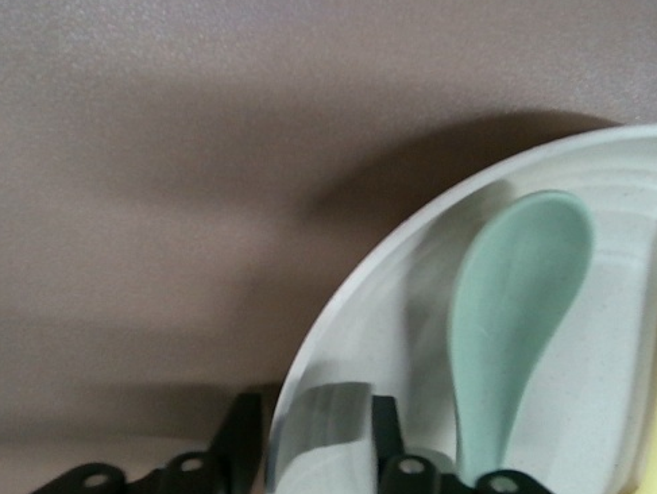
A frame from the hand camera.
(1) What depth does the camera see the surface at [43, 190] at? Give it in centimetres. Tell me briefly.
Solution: The range from the camera to the surface at [43, 190] is 13.3 cm.
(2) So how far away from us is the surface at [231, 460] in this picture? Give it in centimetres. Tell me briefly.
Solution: The surface at [231, 460] has a depth from the camera of 12.6 cm.
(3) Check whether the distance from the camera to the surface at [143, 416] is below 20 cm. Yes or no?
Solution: yes
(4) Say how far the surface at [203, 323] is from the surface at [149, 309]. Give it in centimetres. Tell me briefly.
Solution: The 3D distance between the surface at [203, 323] and the surface at [149, 309] comes to 1.5 cm.
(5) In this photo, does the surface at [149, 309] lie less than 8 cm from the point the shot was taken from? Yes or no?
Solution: no
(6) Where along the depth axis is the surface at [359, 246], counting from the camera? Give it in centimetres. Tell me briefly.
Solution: The surface at [359, 246] has a depth from the camera of 14.8 cm.
